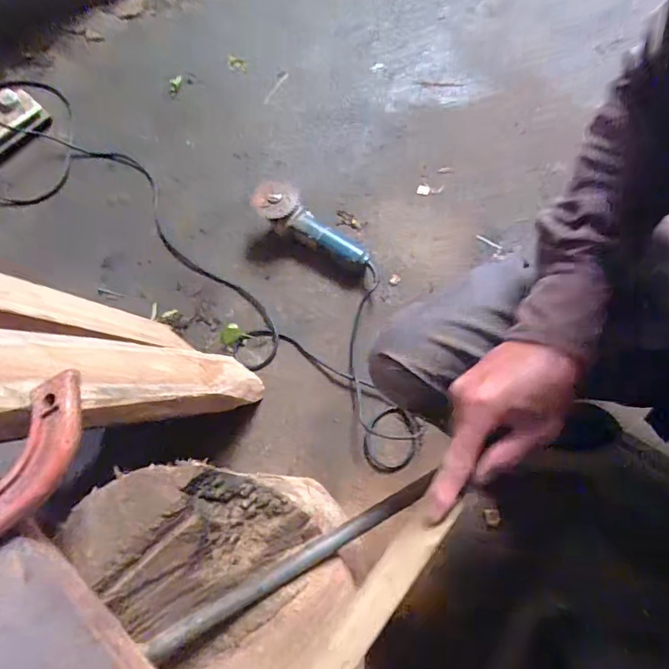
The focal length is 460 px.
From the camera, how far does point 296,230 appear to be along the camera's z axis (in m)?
0.982

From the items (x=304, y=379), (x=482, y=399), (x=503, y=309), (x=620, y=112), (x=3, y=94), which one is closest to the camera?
(x=482, y=399)

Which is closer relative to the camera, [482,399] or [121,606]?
[482,399]

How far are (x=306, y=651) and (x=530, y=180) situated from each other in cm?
103.5

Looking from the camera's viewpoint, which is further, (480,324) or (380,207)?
(380,207)

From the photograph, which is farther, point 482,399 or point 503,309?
point 503,309

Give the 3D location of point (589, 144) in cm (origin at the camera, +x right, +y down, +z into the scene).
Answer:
(21.4, -16.0, 38.6)

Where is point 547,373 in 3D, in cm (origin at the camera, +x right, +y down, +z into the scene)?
(15.7, 2.9, 33.8)

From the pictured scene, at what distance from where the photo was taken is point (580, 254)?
35.2 centimetres

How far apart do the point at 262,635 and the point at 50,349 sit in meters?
0.392

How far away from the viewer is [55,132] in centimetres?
116.9

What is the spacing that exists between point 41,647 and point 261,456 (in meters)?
0.528

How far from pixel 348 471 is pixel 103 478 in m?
0.423

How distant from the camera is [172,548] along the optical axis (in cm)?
46.7

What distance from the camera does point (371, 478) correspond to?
0.846 metres

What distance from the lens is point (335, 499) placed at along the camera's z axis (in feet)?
2.628

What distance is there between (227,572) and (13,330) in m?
0.363

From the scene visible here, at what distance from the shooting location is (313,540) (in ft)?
1.733

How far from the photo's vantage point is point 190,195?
3.697ft

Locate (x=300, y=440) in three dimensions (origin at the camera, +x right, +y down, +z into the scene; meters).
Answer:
(-0.065, 0.204, 0.885)

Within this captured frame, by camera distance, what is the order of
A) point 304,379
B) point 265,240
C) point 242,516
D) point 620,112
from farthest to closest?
point 265,240 → point 304,379 → point 242,516 → point 620,112

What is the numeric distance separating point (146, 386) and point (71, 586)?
0.826 ft

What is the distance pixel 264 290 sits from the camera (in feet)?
3.224
